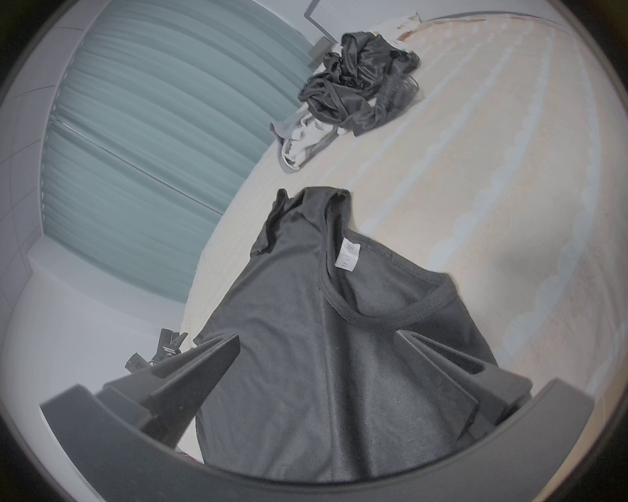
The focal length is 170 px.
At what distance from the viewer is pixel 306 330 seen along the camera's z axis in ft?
0.566

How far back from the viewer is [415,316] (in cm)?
10.6

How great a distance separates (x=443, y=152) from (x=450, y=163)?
1.9 centimetres

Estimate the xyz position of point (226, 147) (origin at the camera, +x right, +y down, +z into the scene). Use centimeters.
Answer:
(-72.8, -87.1, 121.0)

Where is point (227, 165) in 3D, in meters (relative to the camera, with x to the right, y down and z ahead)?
(-0.756, -0.741, 1.309)

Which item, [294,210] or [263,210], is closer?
[294,210]

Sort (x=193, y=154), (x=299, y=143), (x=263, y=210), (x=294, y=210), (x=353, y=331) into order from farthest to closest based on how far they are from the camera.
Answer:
(x=193, y=154), (x=263, y=210), (x=299, y=143), (x=294, y=210), (x=353, y=331)

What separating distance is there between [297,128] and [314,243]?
0.287 m

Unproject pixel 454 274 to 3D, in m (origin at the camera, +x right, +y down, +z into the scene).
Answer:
(0.099, 0.016, 0.100)

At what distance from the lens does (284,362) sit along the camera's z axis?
17.6 centimetres

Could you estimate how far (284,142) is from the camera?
0.380 meters

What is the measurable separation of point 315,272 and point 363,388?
0.408ft

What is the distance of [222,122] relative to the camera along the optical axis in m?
1.077

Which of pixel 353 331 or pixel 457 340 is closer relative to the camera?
pixel 457 340

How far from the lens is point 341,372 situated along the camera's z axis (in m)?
0.123

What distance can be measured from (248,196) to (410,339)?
800 millimetres

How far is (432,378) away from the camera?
0.053 metres

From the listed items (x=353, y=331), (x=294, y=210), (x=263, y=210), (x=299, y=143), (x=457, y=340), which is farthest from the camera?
(x=263, y=210)

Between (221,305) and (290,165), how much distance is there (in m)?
0.386

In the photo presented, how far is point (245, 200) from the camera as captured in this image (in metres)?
0.742

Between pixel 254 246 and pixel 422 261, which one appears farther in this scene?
pixel 254 246

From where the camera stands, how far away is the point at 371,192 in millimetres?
190

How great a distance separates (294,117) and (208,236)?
1.683 m
